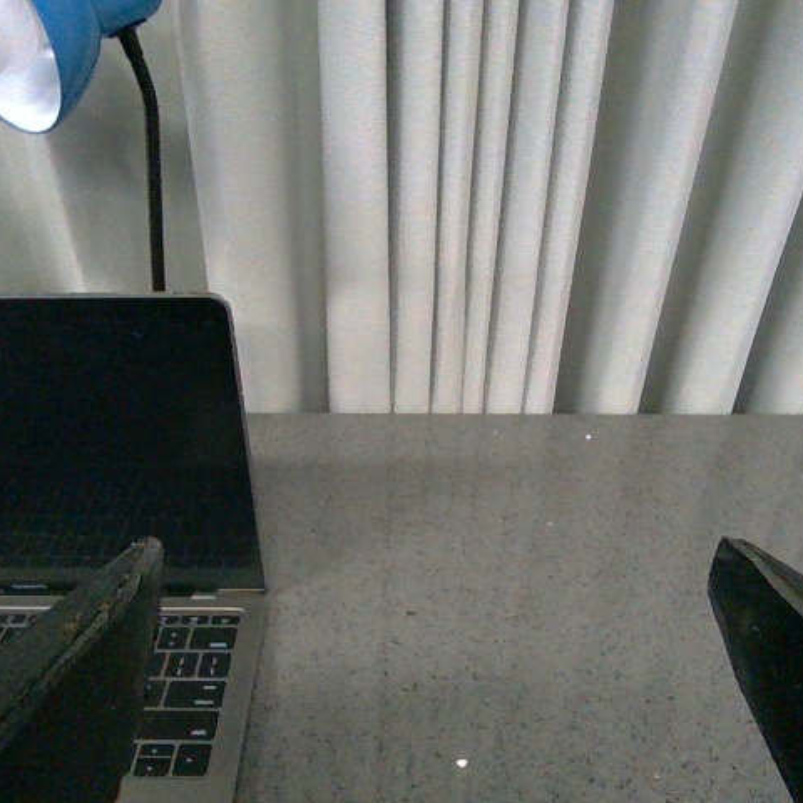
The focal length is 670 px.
1. Would the gripper have to move left or right to meet the blue-shaded lamp @ column 12, row 51? Tell me briefly.
The blue-shaded lamp @ column 12, row 51? left.
2. the depth at the blue-shaded lamp @ column 12, row 51? Tell me briefly.
About 35.1cm from the camera.
3. How far above or below the gripper's pointing line is the blue-shaded lamp @ column 12, row 51 in the wrist camera image? Answer in a sentence.
Shift 5.9cm up to line up.
